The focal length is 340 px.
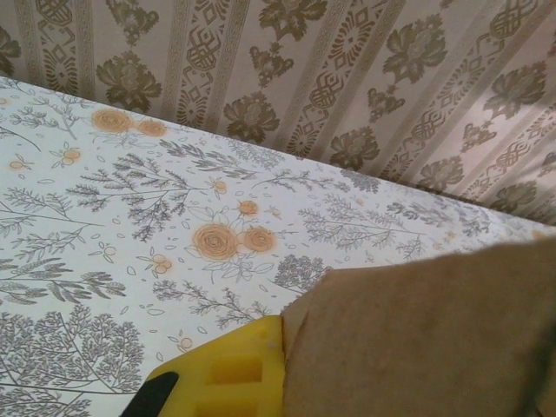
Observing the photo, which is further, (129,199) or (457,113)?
(457,113)

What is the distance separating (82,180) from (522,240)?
56.4 centimetres

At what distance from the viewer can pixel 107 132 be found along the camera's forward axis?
0.345 m

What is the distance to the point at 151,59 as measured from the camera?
1.169 feet

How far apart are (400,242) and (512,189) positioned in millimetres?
254

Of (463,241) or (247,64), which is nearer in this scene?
(247,64)

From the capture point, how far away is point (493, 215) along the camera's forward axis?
1.662ft

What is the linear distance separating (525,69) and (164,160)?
1.329 ft

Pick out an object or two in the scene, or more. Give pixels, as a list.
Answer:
- cardboard [426, 340]

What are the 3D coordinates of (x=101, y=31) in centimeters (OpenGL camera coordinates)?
(-18.0, 17.8, -33.5)

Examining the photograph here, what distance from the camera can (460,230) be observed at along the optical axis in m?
0.448

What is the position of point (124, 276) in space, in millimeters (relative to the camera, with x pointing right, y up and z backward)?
(-118, -51, -254)

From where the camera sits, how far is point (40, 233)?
25.3 cm

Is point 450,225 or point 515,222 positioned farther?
point 515,222

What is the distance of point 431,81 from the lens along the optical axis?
380 mm

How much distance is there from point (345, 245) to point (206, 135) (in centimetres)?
20.4

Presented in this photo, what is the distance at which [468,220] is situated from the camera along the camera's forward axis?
1.547ft

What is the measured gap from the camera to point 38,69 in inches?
14.25
